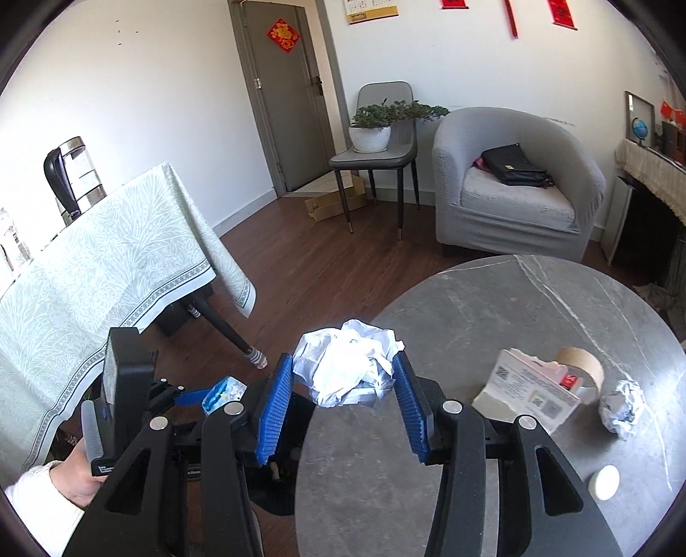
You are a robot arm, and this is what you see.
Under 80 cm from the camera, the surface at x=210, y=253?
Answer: yes
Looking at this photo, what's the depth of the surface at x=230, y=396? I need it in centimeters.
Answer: 26.2 cm
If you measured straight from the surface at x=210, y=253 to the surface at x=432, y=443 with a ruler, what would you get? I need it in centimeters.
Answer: 58.9 cm
